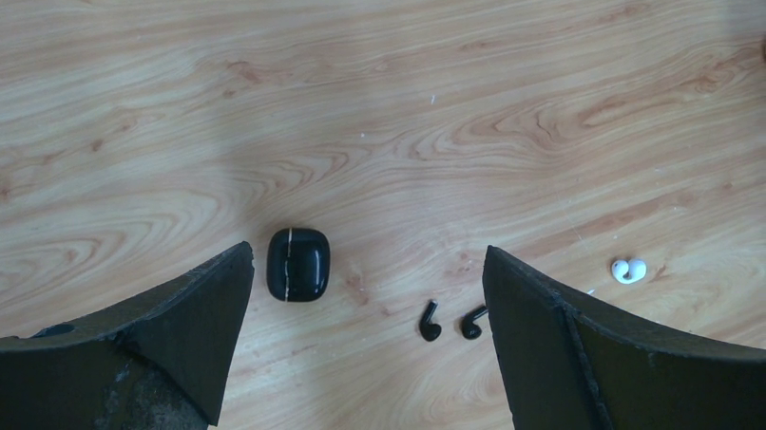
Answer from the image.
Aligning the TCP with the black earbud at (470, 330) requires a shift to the right.
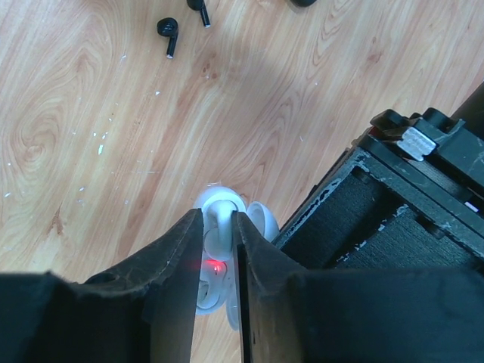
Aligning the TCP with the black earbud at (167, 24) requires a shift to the left.
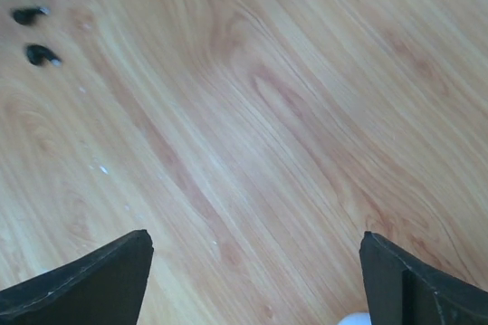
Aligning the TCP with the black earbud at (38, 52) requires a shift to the left.
